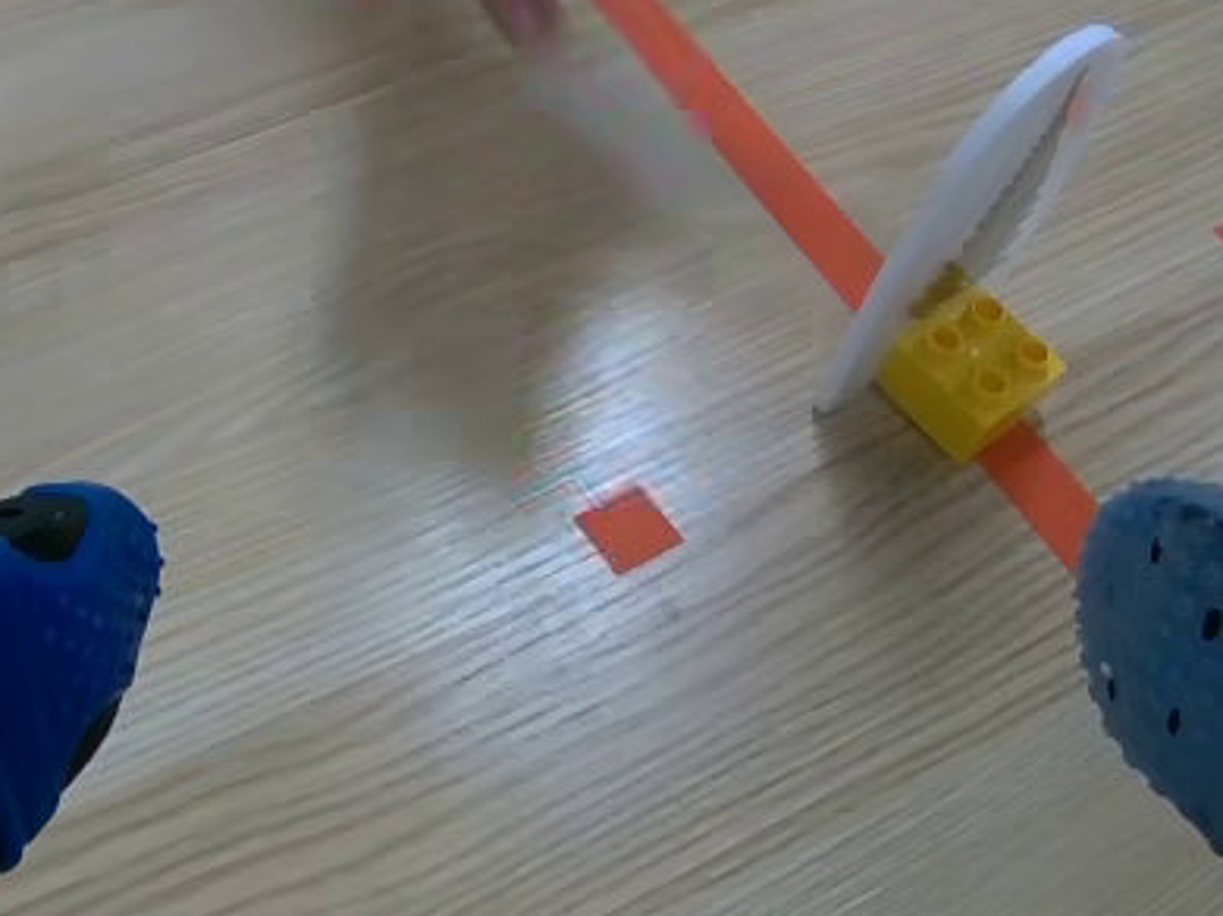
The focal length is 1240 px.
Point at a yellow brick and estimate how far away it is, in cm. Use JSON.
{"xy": [967, 368], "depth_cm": 30.6}
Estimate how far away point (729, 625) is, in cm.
29.4
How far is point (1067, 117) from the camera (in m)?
0.274
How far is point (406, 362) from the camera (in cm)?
33.1
